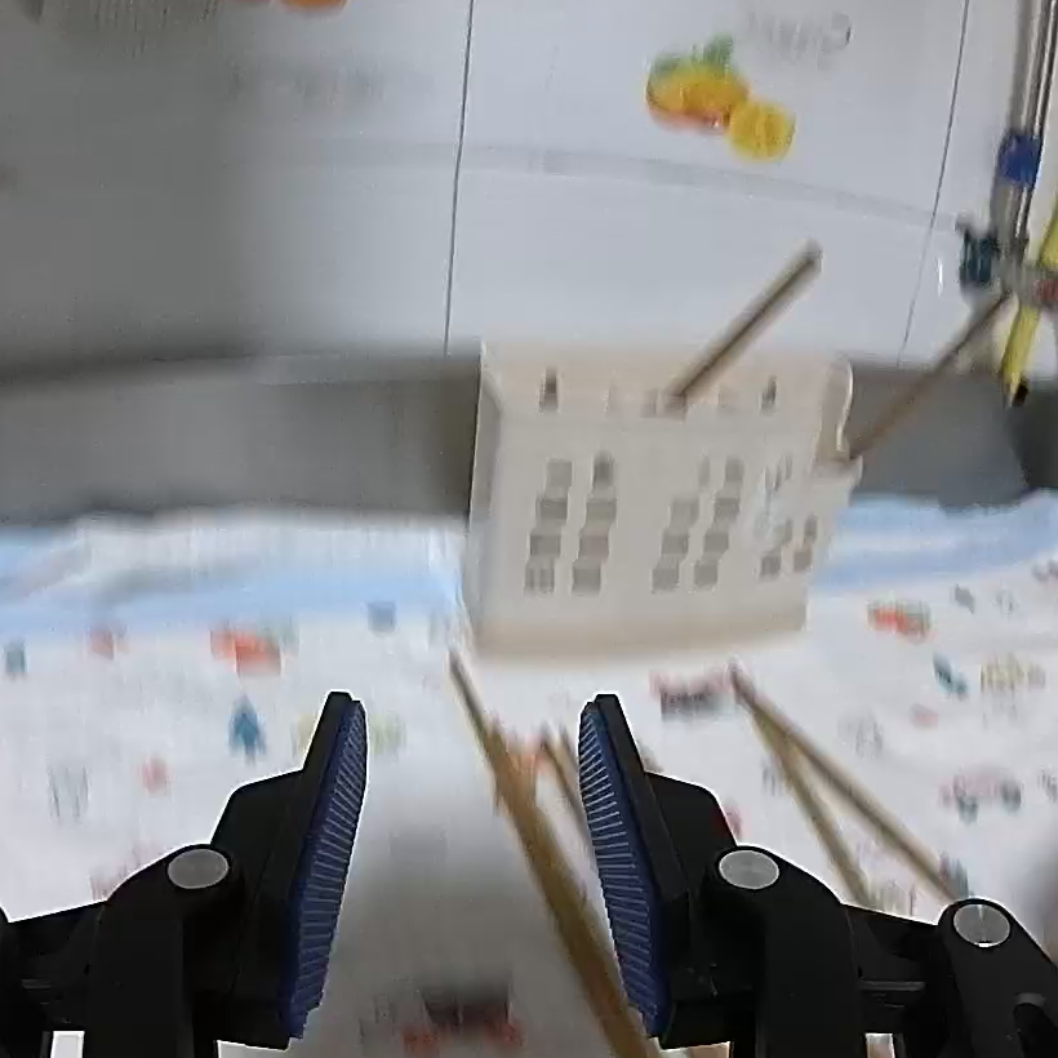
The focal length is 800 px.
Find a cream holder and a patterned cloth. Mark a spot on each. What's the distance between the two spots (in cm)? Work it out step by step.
Cream holder: at (645, 521), depth ≈ 35.3 cm
Patterned cloth: at (78, 754), depth ≈ 31.5 cm
Gap across the image ≈ 27.6 cm
Depth gap = 35.3 − 31.5 = 3.8 cm
Total distance = √(gap across the image² + depth gap²) = √(27.6² + 3.8²) = 27.9 cm
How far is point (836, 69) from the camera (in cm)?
39.1
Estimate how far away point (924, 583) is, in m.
0.48
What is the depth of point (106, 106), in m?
0.33
